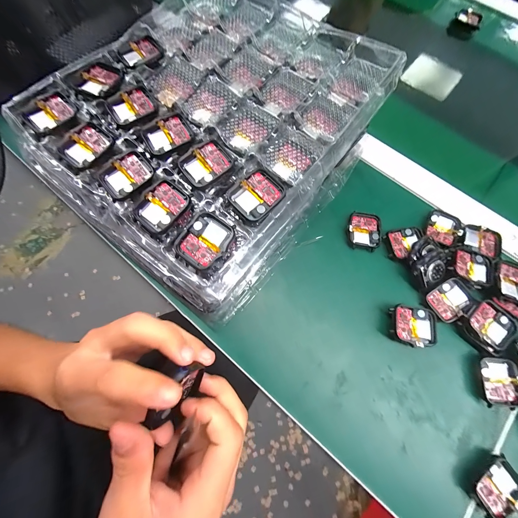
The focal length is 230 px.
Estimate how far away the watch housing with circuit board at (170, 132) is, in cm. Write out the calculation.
Edges: (146, 145), (187, 125)
True span ≈ 4.2 cm
Span in the image = √((187 - 146)² + (145 - 125)²) = 46 px
Distance from the camera = focal length × true span / span in the image = 230 × 4.2 / 46 = 21.0 cm
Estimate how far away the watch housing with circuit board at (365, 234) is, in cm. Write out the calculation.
Edges: (364, 213), (364, 248)
True span ≈ 4.2 cm
Span in the image = 248 - 213 = 35 px
Distance from the camera = focal length × true span / span in the image = 230 × 4.2 / 35 = 27.6 cm
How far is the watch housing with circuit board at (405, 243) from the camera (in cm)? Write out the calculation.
Edges: (384, 237), (422, 237)
True span ≈ 4.4 cm
Span in the image = 422 - 384 = 38 px
Distance from the camera = focal length × true span / span in the image = 230 × 4.4 / 38 = 26.6 cm
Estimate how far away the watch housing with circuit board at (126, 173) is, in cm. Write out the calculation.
Edges: (106, 189), (146, 160)
True span ≈ 4.4 cm
Span in the image = √((146 - 106)² + (189 - 160)²) = 49 px
Distance from the camera = focal length × true span / span in the image = 230 × 4.4 / 49 = 20.7 cm
